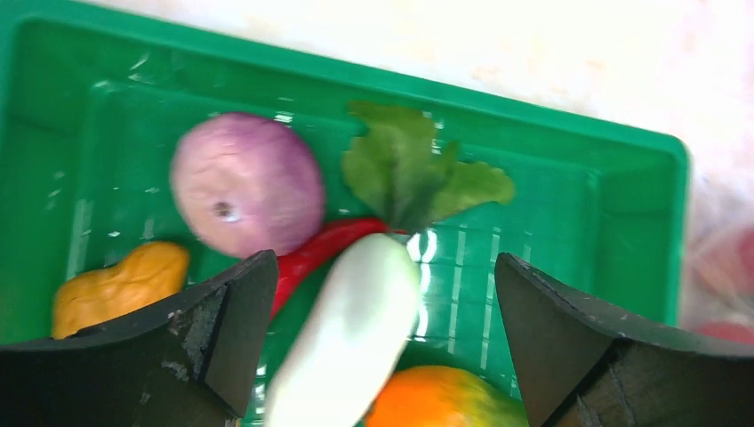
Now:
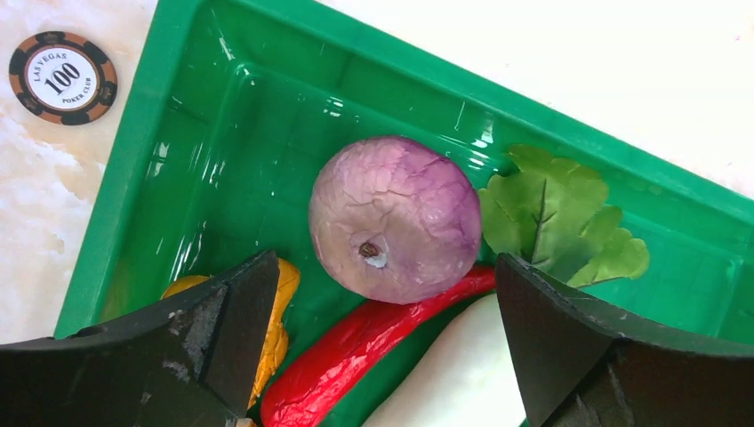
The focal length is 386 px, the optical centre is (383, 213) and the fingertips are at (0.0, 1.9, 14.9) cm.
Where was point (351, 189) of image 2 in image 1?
[194, 159]
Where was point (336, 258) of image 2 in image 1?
[200, 225]
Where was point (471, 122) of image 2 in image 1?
[305, 90]
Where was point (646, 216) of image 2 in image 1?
[495, 146]
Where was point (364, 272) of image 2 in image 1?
[225, 230]
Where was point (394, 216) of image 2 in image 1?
[233, 174]
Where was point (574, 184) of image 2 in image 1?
[412, 127]
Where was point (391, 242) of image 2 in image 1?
[238, 196]
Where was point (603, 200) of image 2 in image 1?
[434, 134]
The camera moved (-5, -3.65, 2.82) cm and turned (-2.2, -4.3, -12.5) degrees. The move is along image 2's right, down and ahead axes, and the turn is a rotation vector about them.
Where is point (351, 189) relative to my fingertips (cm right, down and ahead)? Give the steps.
Match in image 1: (194, 159)
Lens distortion: small
With the camera's turn undone = (194, 159) rotated by (2.2, 4.3, 12.5) degrees = (244, 110)
Parallax in x = 244 - 351 = -107 px
Pixels from centre = 244 - 383 = -139 px
Depth = (focal length * move right - pixels from centre * move ahead) / parallax = (386 * (-5) - (-139) * 2.82) / (-107) = (-1930 - (-391.98)) / (-107) = -1538.02 / (-107) = 14.4 cm
Right of the camera = (x - centre x) * depth / focal length = (351 - 383) * 14.4 / 386 = -1.2 cm
Down from the camera = (y - centre y) * depth / focal length = (189 - 213) * 14.4 / 386 = -0.9 cm
From the fingertips = (right, down, depth) - fingertips = (-1.2, -0.9, 14.4) - (0.0, 1.9, 14.9) = (-1.2, -2.8, -0.5) cm
Between the fingers? no
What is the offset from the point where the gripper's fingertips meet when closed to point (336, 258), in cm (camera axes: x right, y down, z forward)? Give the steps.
Match in image 1: (200, 225)
Lens distortion: small
With the camera's turn undone = (200, 225) rotated by (2.2, 4.3, 12.5) degrees = (237, 175)
Parallax in x = 237 - 336 = -99 px
Pixels from centre = 237 - 383 = -146 px
Depth = (focal length * move right - pixels from centre * move ahead) / parallax = (386 * (-5) - (-146) * 2.82) / (-99) = (-1930 - (-411.72)) / (-99) = -1518.28 / (-99) = 15.3 cm
Right of the camera = (x - centre x) * depth / focal length = (336 - 383) * 15.3 / 386 = -1.9 cm
Down from the camera = (y - centre y) * depth / focal length = (258 - 213) * 15.3 / 386 = 1.8 cm
From the fingertips = (right, down, depth) - fingertips = (-1.9, 1.8, 15.3) - (0.0, 1.9, 14.9) = (-1.9, -0.1, 0.4) cm
Between the fingers? yes
